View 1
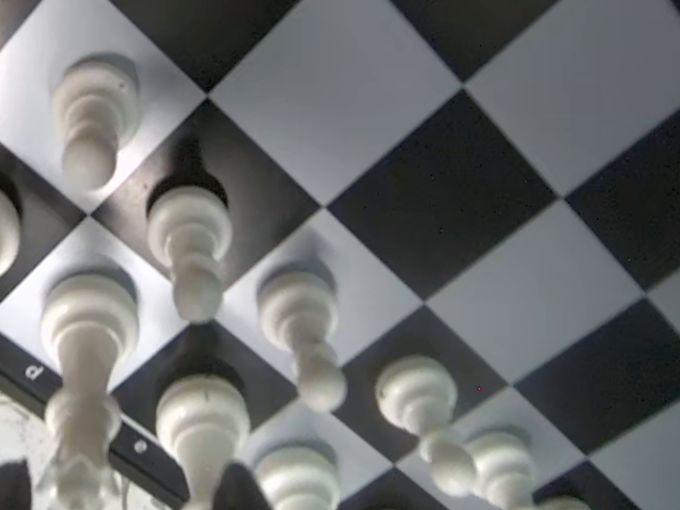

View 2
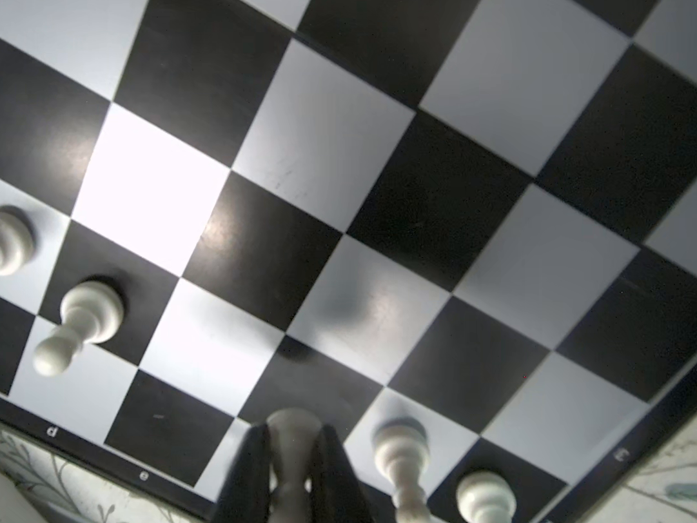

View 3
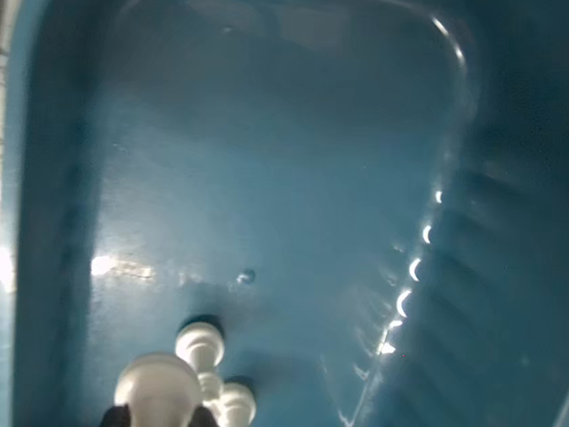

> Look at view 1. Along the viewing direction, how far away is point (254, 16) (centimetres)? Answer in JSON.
{"value_cm": 10.8}
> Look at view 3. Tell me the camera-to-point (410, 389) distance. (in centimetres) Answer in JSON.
{"value_cm": 21.6}
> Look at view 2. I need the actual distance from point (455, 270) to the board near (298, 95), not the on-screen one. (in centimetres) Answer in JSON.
{"value_cm": 5.6}
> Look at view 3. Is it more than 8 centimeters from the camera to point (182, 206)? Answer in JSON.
{"value": true}
